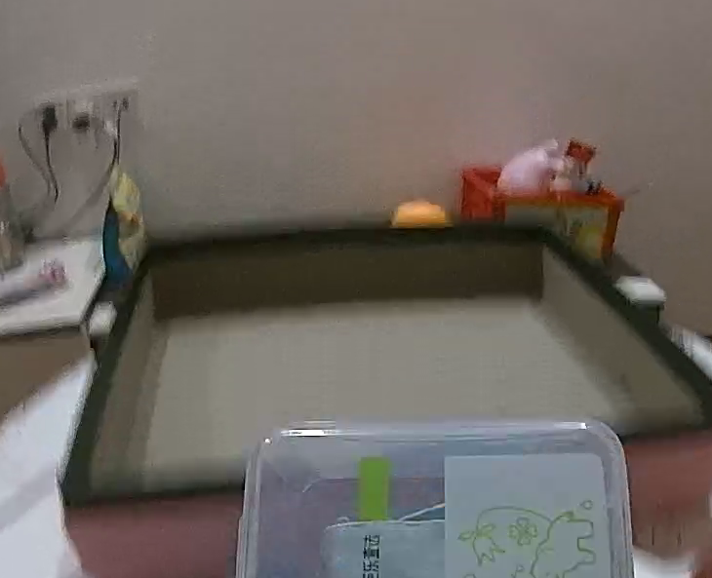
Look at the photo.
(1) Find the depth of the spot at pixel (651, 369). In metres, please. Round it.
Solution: About 0.28 m from the camera.
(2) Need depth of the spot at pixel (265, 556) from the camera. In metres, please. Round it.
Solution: Its depth is about 0.09 m.
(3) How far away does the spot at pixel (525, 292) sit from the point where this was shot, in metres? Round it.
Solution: Close to 0.42 m.
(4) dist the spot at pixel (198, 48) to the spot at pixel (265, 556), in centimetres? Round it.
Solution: Just about 128 cm.
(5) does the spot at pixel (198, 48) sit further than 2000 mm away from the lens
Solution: no
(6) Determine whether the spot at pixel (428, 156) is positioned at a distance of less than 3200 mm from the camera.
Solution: yes
